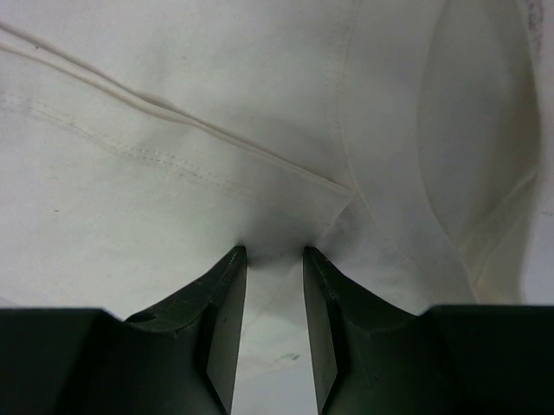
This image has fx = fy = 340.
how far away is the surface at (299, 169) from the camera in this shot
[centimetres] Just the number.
12
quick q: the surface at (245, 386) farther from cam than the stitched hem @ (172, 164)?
Yep.
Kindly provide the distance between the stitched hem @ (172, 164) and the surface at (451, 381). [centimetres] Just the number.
11
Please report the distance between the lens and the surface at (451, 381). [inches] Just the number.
1
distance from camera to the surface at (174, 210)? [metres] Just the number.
0.13
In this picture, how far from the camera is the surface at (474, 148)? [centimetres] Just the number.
11
